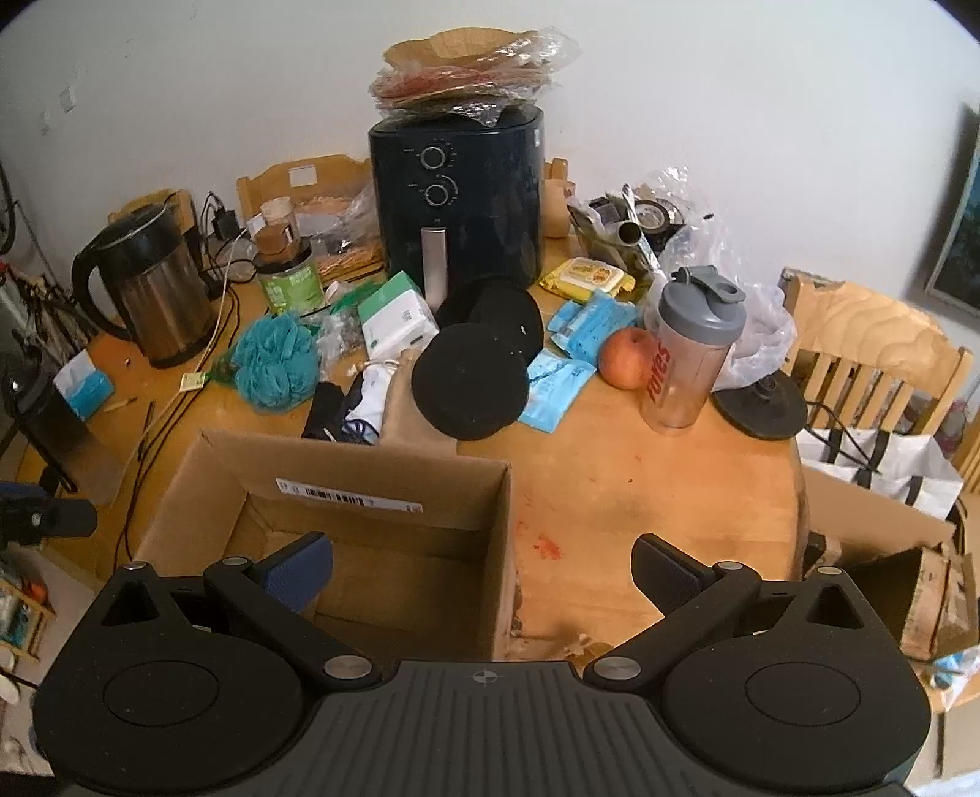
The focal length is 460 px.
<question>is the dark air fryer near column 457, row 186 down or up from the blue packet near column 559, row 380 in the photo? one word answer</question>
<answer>Up.</answer>
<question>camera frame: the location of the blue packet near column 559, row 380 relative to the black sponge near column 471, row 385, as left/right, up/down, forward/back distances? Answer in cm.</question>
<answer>Right by 10.7 centimetres, up by 1.4 centimetres, forward by 7.9 centimetres.</answer>
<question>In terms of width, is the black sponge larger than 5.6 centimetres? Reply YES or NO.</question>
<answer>YES.</answer>
